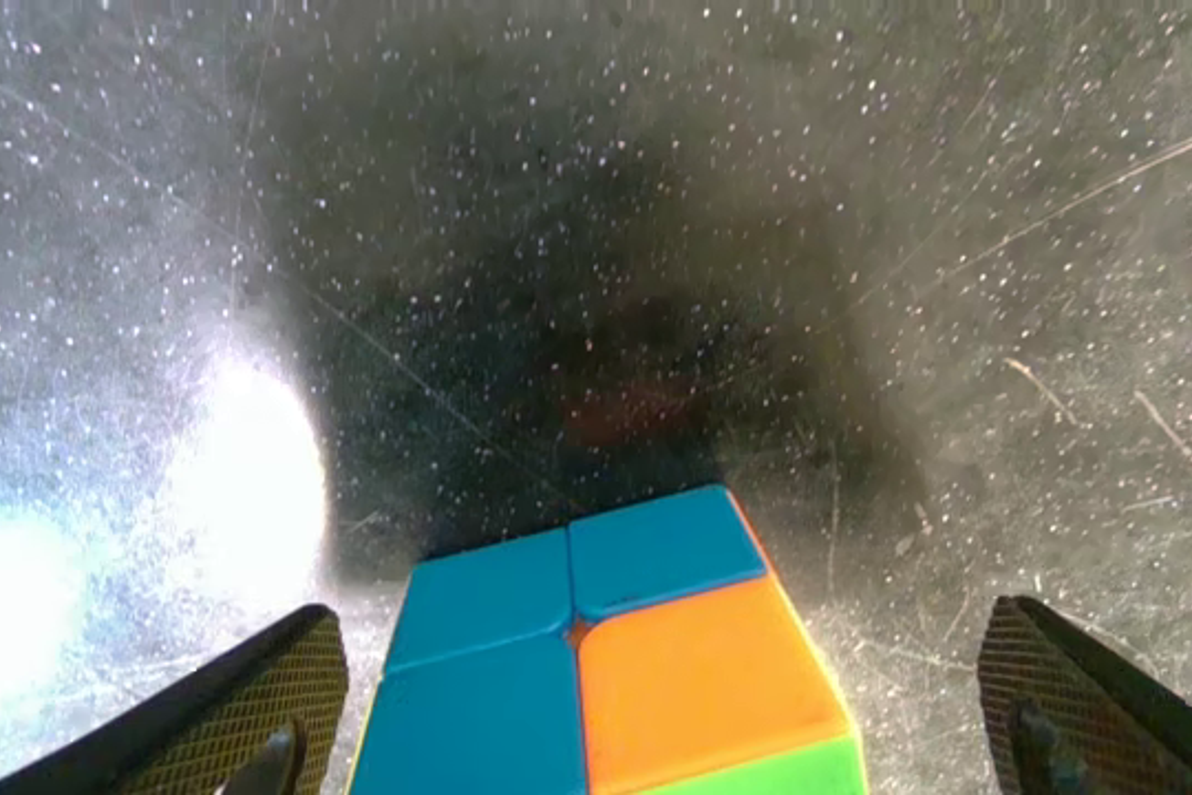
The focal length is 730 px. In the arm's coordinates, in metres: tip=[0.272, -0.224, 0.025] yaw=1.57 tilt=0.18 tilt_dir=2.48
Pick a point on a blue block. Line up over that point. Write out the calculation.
Blue block: at (661, 550)
Where the gripper would land: (607, 582)
Offset right in the picture ≈ 0.005 m
Offset up in the picture ≈ 0.014 m
Picture right, in the arm's axes = (cos(yaw), sin(yaw)) = (cos(1.57), sin(1.57)) = (0.001, 1.000)
Picture up, in the arm's axes = (-sin(yaw), cos(yaw)) = (-1.000, 0.001)
Move = offset right × picture right + offset up × picture up = 0.005 × (0.001, 1.000) + 0.014 × (-1.000, 0.001) = (-0.014, 0.005) m
New position = tip + move = (0.272, -0.224) + (-0.014, 0.005) = (0.258, -0.219) m
Length of the move = √((-0.014)² + 0.005²) = 0.015 m
Lined up before moving (within 0.02 m)? 0.015 < 0.02, so yes
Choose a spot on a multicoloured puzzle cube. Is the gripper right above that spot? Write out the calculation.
Multicoloured puzzle cube: at (603, 670)
Where the gripper would land: (607, 582)
Offset right in the picture ≈ -0.004 m
Offset up in the picture ≈ 0.012 m (measured parallel to the ground, though from here the point appears below the landing spot)
Picture right, in the arm's axes = (cos(yaw), sin(yaw)) = (cos(1.57), sin(1.57)) = (0.001, 1.000)
Picture up, in the arm's axes = (-sin(yaw), cos(yaw)) = (-1.000, 0.001)
Move = offset right × picture right + offset up × picture up = -0.004 × (0.001, 1.000) + 0.012 × (-1.000, 0.001) = (-0.012, -0.004) m
New position = tip + move = (0.272, -0.224) + (-0.012, -0.004) = (0.260, -0.228) m
Length of the move = √((-0.012)² + (-0.004)²) = 0.013 m
Lined up (within 0.02 m)? 0.013 < 0.02, so yes
